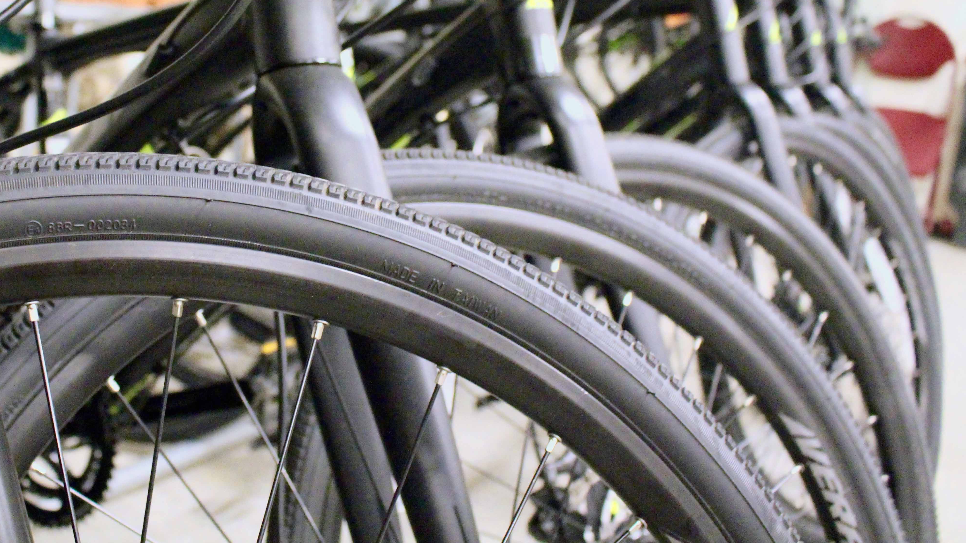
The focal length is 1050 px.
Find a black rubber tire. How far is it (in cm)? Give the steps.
Position in the image: (893, 245)
Edges: (798, 119), (939, 453)
Apparent size = √((939 − 798)² + (453 − 119)²) = 363 px
True size ≈ 42.4 cm
Depth = focal length × true size / apparent size = 1050 × 42.4 / 363 = 122.6 cm
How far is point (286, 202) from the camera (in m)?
0.515
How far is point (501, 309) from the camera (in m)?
0.530
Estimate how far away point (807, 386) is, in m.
0.716
